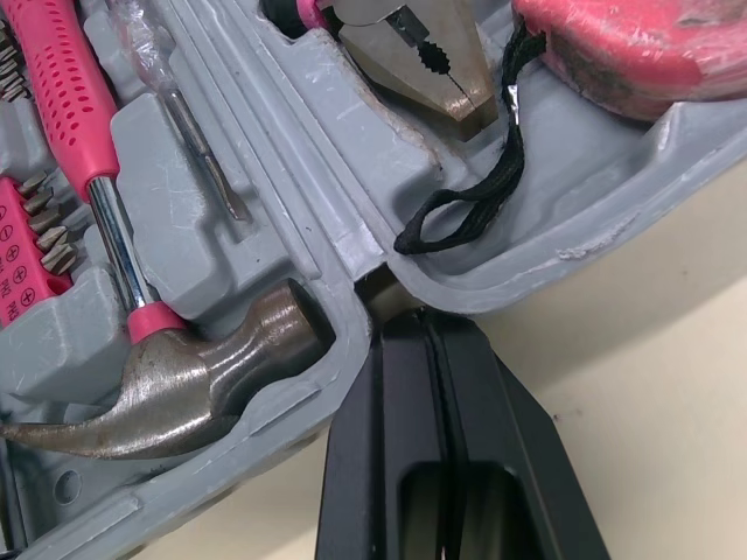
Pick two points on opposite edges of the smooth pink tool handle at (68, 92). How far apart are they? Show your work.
Actual span ~ 2.0 cm
Endpoints: (37, 103), (103, 80)
Span in the image = sqrt((103 - 37)**2 + (103 - 80)**2) = 70 px
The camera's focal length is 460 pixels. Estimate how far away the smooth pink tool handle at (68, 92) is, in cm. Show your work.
Distance from the camera = focal length * actual span / span in the image = 460 * 2.0 / 70 = 13.1 cm
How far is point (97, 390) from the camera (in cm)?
11.2
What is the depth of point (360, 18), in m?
0.107
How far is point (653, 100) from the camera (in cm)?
8.5
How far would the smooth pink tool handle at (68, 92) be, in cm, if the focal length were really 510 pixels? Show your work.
Distance from the camera = focal length * actual span / span in the image = 510 * 2.0 / 70 = 14.6 cm
